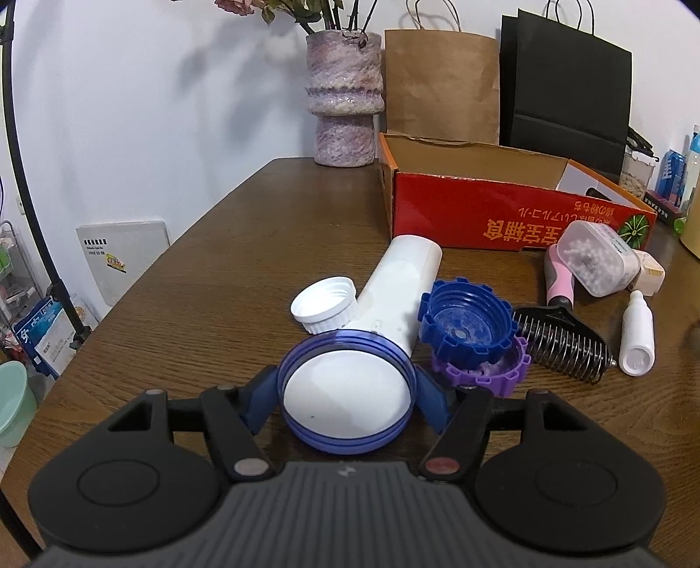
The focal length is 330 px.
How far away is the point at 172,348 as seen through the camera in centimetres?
19.3

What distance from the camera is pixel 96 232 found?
0.80 meters

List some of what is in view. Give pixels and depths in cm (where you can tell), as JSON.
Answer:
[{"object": "table", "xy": [219, 271], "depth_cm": 26.9}, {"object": "blue-rimmed lid", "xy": [347, 396]}]

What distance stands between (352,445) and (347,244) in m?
0.21

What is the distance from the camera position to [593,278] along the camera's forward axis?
8.21 inches

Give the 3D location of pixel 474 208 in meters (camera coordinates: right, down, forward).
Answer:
(0.112, -0.074, 0.268)

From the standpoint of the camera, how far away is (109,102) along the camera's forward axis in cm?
57.1

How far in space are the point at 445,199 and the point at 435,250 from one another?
46 mm

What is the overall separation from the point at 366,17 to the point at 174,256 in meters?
0.54

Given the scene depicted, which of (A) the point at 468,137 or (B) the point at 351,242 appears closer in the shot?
(B) the point at 351,242

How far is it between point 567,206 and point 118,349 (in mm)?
401

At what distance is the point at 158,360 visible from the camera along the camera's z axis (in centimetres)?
18.4

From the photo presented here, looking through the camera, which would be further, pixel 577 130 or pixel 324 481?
pixel 577 130

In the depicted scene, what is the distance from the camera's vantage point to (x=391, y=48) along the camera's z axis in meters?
0.46

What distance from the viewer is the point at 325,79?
17.12 inches

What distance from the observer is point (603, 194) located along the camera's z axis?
34.7 centimetres

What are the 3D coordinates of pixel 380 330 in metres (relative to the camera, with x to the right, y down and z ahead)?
(0.018, 0.022, 0.186)

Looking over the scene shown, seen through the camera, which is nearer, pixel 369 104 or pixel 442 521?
pixel 442 521
